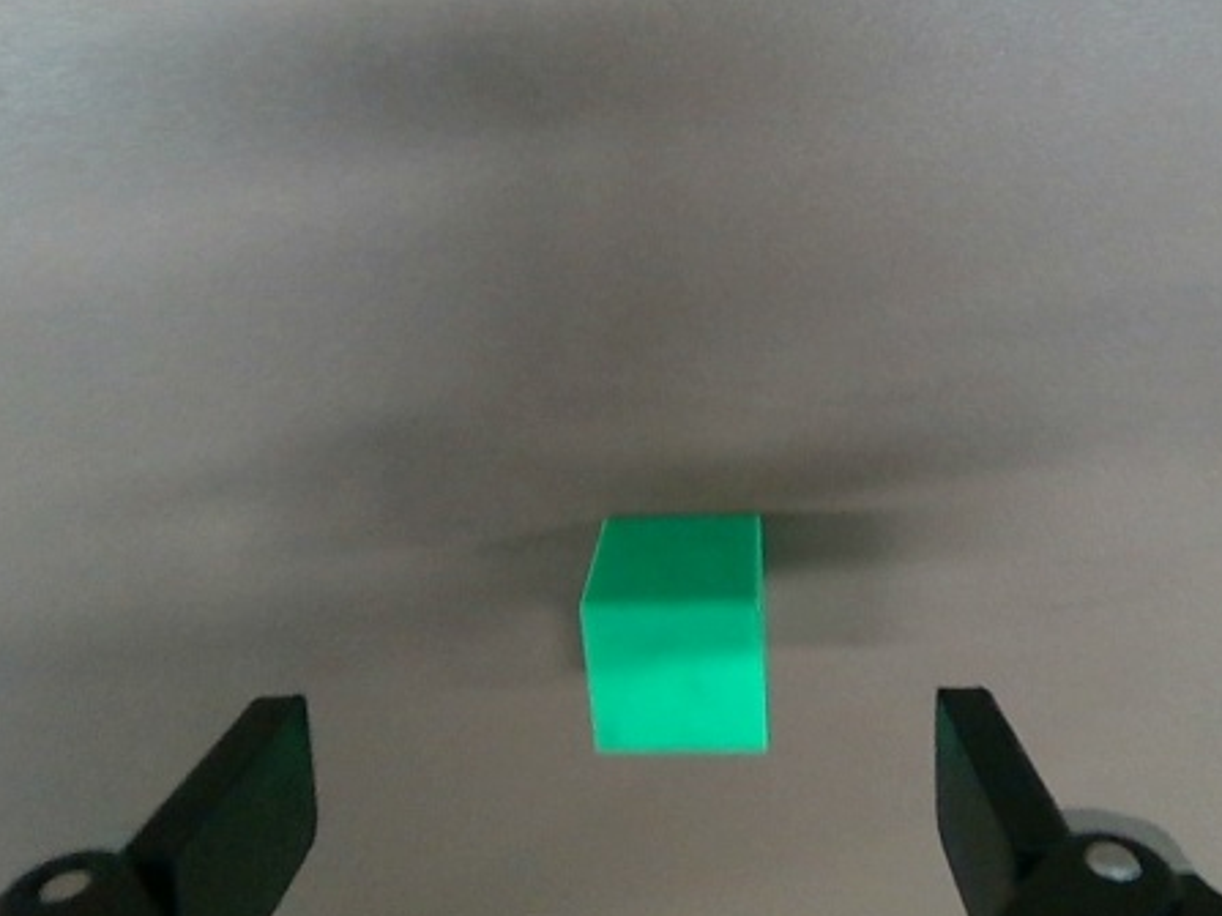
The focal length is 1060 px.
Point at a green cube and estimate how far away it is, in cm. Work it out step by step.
Position in the image: (676, 638)
Edge pixels: (672, 515), (672, 753)
Span in the image = 753 − 515 = 238 px
Actual span ≈ 5.0 cm
Distance = focal length × actual span ÷ span in the image = 1060 × 5.0 ÷ 238 = 22.3 cm
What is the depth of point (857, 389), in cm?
22.6
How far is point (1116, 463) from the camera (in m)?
0.228
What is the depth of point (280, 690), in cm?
26.3
